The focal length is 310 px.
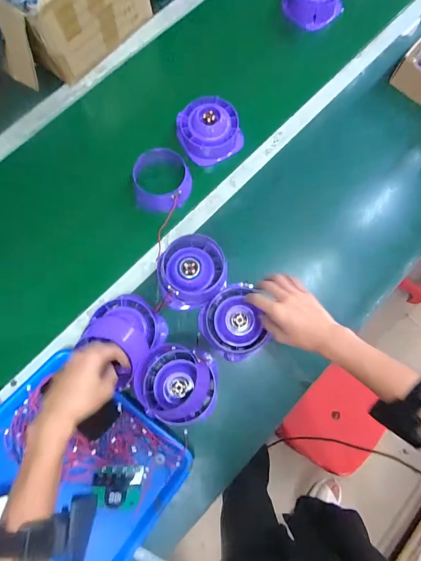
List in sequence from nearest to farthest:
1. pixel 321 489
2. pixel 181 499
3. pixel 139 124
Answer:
pixel 181 499 < pixel 139 124 < pixel 321 489

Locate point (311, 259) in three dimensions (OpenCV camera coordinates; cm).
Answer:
(24.9, -5.0, 74.6)

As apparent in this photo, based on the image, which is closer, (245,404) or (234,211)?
(245,404)

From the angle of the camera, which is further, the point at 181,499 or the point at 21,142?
the point at 21,142

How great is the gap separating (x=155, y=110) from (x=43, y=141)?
1.097 feet

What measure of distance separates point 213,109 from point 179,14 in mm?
355

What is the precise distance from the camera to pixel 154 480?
0.560 metres

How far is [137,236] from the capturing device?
1.081 metres

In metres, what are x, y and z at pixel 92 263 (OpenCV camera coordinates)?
(-0.377, -0.052, 1.028)

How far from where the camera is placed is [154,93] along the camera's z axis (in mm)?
907

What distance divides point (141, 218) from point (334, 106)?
664mm

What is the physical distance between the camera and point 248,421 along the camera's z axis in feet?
2.044

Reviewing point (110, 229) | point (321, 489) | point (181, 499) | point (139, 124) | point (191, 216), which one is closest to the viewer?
point (181, 499)

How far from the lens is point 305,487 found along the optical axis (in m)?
1.138

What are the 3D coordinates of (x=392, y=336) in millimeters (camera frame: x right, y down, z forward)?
(839, 261, 1378)

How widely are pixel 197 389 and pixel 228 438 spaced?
0.499 ft

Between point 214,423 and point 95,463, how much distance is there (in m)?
0.224

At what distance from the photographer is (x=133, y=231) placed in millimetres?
1070

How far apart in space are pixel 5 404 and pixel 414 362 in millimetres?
1440

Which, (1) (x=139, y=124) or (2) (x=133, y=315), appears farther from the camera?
(1) (x=139, y=124)

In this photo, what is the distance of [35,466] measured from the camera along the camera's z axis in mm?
345

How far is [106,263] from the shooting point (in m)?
1.052

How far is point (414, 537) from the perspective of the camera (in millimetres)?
1023
